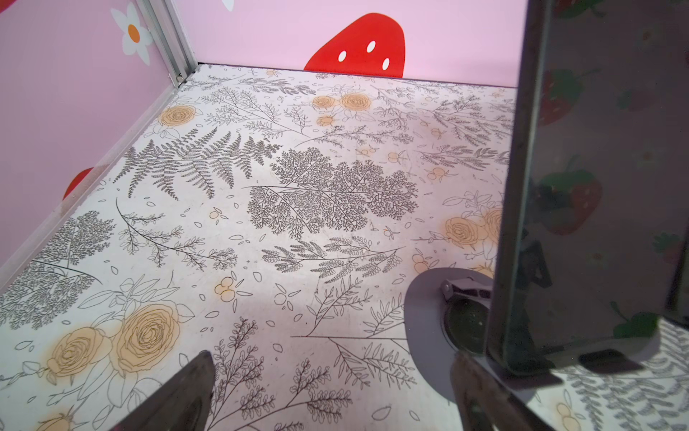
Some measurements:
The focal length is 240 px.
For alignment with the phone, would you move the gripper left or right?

Compared with the jaws, the phone is off to the right.

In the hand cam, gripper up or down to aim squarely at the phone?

To be aimed dead at the phone, I should move in my camera view up.

